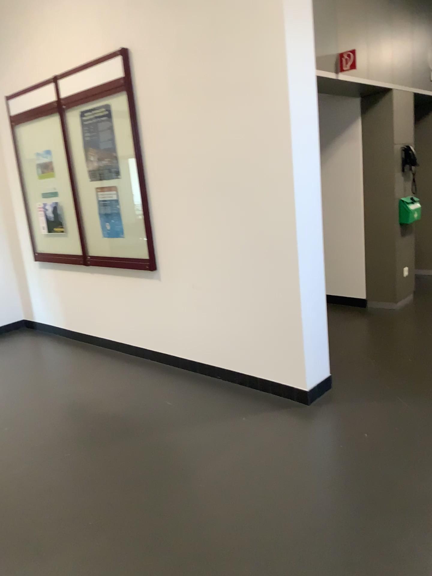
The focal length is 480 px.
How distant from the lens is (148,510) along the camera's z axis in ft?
7.13

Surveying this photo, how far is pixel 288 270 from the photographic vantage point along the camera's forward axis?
2889 millimetres

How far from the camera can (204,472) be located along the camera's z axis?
2.42 m

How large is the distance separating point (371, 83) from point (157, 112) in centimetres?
190

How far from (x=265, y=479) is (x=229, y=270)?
139 centimetres

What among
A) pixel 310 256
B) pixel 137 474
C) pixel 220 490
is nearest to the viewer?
pixel 220 490

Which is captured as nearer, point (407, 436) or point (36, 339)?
point (407, 436)

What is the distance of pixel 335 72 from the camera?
356cm

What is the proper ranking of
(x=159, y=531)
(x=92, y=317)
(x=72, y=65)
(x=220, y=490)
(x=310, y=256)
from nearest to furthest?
(x=159, y=531), (x=220, y=490), (x=310, y=256), (x=72, y=65), (x=92, y=317)

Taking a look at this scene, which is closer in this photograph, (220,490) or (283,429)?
(220,490)

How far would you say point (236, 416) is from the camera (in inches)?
117

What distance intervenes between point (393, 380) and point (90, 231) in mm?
2741

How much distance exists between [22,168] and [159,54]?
6.97 feet

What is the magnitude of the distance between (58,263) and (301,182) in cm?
274

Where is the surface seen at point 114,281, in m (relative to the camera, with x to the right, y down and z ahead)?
(-0.89, -0.04, 4.15)

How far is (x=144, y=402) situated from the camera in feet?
10.7

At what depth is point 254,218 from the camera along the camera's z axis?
298cm

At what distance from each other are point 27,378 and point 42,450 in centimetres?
125

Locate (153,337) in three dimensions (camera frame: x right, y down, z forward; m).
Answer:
(-0.53, 0.42, 3.96)

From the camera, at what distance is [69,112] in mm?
3955

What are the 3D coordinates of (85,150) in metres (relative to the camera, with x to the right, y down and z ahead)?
(-1.09, -1.12, 3.96)

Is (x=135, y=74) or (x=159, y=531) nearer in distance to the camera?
(x=159, y=531)

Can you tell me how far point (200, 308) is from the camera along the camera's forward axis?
11.5 feet
